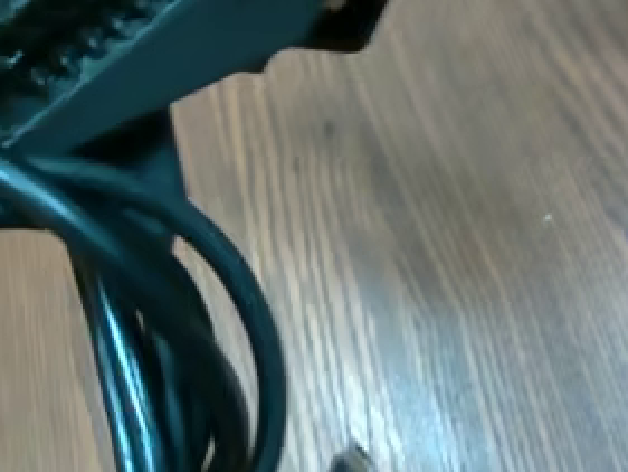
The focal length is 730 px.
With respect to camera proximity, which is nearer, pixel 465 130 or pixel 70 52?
pixel 70 52

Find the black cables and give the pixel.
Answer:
(141, 390)

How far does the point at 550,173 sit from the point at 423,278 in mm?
72

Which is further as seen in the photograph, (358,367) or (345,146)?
(345,146)

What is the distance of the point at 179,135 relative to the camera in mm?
430

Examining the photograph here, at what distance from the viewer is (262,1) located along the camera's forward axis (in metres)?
0.099

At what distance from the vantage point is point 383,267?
36.1 centimetres

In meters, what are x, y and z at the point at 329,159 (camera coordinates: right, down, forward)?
(0.007, -0.039, 0.390)

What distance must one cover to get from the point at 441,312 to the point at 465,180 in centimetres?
6.4

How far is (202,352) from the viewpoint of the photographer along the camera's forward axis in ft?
0.292

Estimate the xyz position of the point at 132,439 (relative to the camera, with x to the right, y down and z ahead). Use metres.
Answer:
(-0.022, 0.025, 0.085)

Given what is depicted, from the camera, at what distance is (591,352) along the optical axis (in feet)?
1.047

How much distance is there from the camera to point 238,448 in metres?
0.098

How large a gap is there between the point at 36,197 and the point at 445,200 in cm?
30.0

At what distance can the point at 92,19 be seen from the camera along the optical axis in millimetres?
84

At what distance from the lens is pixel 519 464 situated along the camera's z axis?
12.36 inches

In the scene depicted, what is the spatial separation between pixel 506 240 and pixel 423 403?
0.082 metres

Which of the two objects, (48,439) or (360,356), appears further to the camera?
(48,439)
